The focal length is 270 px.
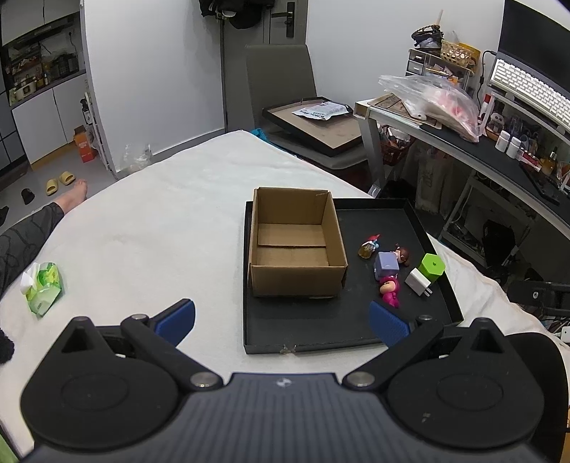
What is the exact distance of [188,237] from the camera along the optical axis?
553 mm

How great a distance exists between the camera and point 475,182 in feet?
2.23

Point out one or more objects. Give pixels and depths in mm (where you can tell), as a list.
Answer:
- white charger (418, 282): 454 mm
- empty open cardboard box (297, 246): 528 mm
- black tray (315, 332): 410 mm
- purple cube toy (387, 264): 464 mm
- framed board (315, 131)
- green hexagonal box (432, 267): 456 mm

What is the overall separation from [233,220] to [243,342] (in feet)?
0.95

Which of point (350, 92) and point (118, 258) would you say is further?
point (350, 92)

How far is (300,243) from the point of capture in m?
0.53

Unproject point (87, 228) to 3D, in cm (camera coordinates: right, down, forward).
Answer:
(-52.0, -1.1, 56.4)

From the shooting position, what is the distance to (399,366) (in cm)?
6.2

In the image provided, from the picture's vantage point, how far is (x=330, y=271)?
1.287 feet

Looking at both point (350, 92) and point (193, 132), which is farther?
point (193, 132)

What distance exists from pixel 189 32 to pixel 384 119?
4.758ft

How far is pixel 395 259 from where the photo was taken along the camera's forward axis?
47.4cm

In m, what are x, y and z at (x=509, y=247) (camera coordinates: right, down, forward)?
(0.792, 0.052, 0.689)

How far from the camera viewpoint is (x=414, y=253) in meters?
0.54

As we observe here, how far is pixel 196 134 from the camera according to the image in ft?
5.73

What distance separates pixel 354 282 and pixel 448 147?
1.202ft

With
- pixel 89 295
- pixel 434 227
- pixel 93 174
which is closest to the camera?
pixel 89 295

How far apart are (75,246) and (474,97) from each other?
1271 millimetres
